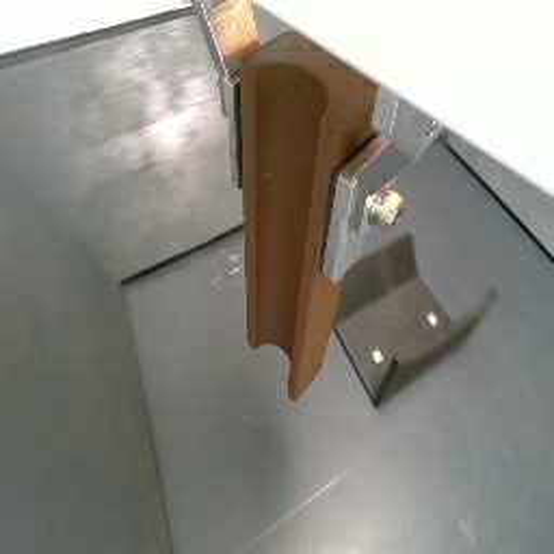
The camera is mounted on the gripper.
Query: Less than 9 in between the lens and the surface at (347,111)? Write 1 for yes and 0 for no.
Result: 1
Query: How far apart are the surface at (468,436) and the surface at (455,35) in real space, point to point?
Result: The distance separating the surface at (468,436) and the surface at (455,35) is roughly 13.2 in.
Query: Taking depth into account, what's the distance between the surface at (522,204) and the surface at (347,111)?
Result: The surface at (522,204) and the surface at (347,111) are 17.9 in apart.
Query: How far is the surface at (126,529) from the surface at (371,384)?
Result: Taking depth into account, the surface at (126,529) and the surface at (371,384) are 9.3 in apart.
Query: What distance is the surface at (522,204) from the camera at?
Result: The image puts the surface at (522,204) at a depth of 17.6 in.
